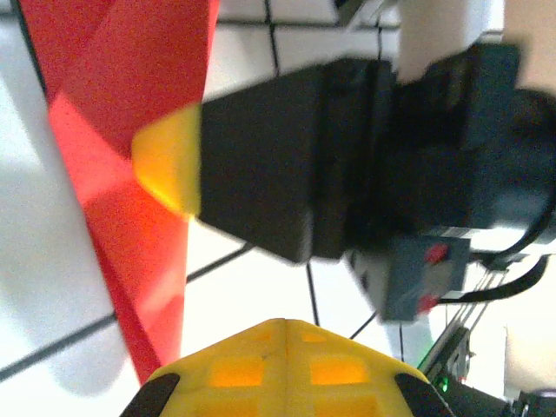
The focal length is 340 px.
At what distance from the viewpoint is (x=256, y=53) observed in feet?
0.520

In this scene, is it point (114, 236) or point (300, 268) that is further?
point (300, 268)

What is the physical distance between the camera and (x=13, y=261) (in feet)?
0.339

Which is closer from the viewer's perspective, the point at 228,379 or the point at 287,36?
the point at 228,379

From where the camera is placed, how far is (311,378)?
0.064 m

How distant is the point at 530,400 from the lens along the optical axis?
0.301 meters

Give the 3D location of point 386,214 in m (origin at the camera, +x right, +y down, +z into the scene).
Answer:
(0.030, 0.001, 0.093)

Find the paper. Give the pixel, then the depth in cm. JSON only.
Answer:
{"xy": [130, 130], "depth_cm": 12.2}

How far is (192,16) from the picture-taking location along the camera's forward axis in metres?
0.129

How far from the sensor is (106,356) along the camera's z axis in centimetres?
12.5

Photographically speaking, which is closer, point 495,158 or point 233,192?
point 495,158

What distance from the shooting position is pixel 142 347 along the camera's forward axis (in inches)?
5.19

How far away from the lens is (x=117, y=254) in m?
0.122

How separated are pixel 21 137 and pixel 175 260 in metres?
0.065

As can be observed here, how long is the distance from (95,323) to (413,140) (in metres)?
0.121

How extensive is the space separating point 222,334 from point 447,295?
0.109m

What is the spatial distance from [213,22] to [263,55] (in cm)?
3.1

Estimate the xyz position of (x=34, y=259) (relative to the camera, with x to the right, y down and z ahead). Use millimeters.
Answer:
(-76, 15, 107)
